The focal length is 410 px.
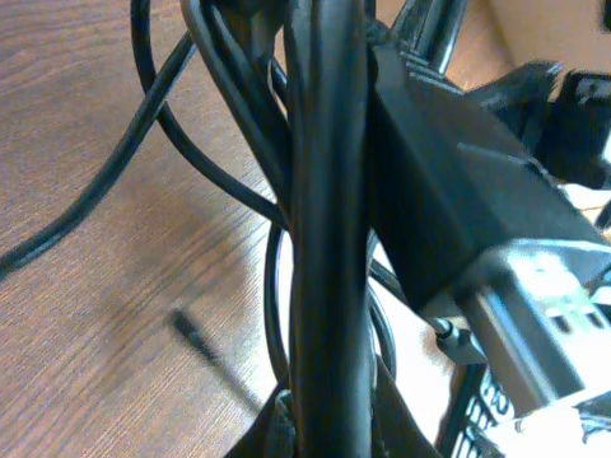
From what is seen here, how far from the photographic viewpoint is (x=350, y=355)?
0.203ft

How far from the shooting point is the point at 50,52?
0.26 metres

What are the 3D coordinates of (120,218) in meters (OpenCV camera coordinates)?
(-0.115, -0.007, 0.269)

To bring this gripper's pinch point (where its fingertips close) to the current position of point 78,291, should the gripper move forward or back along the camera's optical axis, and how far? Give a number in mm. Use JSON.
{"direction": "forward", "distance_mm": 154}

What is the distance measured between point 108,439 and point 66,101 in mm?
200

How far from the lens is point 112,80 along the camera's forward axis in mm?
279

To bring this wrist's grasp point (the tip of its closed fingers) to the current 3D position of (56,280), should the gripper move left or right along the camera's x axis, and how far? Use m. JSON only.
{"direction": "left", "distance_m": 0.146}

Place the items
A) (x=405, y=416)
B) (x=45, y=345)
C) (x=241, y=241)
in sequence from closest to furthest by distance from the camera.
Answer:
(x=405, y=416) → (x=45, y=345) → (x=241, y=241)

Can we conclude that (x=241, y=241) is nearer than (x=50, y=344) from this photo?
No

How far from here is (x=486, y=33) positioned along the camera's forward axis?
0.70m

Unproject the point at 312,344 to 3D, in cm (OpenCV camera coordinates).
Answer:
(0.1, 1.7, 6.2)

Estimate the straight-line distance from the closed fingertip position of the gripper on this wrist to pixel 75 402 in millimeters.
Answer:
208

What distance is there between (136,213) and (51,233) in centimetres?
4.8

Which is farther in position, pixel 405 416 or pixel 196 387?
pixel 196 387

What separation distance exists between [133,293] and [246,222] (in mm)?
97

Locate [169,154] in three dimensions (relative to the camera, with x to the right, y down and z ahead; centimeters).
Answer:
(-9.3, -5.1, 29.6)

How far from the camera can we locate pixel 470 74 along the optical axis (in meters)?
0.64

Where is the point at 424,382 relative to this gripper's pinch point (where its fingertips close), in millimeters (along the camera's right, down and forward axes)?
(121, 134, 345)

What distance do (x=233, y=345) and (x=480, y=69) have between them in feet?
2.00

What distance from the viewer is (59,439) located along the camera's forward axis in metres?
0.23

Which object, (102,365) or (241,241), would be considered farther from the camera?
(241,241)

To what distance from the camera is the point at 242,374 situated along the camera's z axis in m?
0.31

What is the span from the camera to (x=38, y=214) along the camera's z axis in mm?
243

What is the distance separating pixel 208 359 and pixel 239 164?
0.15 m

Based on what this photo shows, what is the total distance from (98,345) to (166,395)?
53 millimetres

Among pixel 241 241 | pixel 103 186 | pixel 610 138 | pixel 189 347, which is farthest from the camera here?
pixel 241 241

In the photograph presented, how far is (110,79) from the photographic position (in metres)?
0.28
